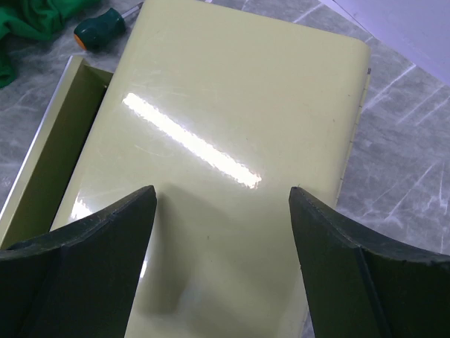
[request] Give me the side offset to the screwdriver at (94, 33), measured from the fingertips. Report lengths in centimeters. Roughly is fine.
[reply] 16 left
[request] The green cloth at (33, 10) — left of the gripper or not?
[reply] Yes.
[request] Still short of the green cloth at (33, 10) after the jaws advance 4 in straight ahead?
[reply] Yes.
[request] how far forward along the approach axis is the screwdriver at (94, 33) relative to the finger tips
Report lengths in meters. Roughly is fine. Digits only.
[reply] 0.25
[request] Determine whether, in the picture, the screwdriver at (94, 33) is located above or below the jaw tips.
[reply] Above.
